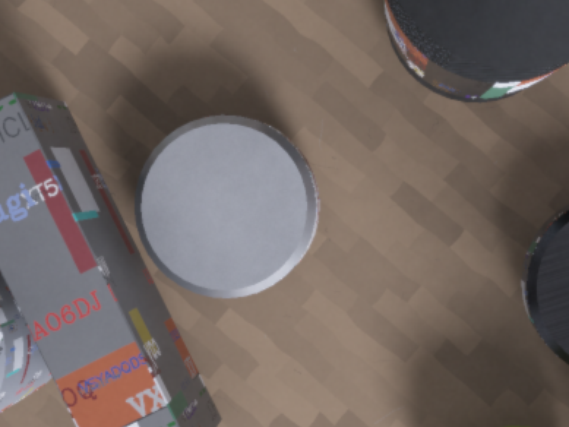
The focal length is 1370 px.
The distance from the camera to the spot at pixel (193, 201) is 0.63 m.
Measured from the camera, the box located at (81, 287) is 0.58 m away.
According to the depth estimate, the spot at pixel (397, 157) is 0.66 m from the camera.
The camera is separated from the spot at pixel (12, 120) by 0.58 m.
